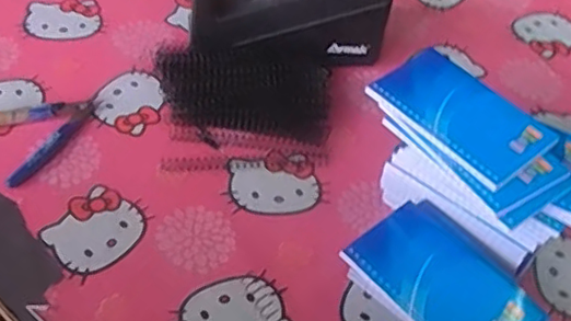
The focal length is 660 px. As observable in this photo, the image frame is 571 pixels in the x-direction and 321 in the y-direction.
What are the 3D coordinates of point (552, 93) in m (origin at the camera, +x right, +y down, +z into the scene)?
(0.290, -0.072, 0.720)

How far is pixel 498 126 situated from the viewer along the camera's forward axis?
0.515 meters

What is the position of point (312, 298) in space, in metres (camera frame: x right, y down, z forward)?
(0.022, 0.111, 0.531)

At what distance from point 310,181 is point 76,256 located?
0.217 metres

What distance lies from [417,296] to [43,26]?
0.493 metres

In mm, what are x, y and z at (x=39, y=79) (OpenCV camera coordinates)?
(-250, -82, 660)

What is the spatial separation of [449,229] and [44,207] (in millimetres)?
341

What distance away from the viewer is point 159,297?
52.0 centimetres

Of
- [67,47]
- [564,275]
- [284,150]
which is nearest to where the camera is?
[564,275]

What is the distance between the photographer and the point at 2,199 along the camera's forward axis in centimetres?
56.1

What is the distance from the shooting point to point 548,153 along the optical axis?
51.2 centimetres

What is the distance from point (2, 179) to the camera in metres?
0.575

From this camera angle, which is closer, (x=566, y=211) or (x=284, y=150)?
(x=566, y=211)

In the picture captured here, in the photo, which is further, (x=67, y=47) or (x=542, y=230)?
(x=67, y=47)

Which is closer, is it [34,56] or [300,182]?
[300,182]

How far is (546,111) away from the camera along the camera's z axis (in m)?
0.702

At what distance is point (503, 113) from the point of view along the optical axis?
0.526 m

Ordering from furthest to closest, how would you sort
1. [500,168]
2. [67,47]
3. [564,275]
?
[67,47], [564,275], [500,168]

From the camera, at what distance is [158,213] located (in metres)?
0.569

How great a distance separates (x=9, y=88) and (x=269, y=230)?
0.303 metres

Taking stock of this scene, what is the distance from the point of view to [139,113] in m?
0.643

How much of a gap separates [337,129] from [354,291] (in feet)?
0.567

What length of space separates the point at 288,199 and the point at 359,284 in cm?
10.2
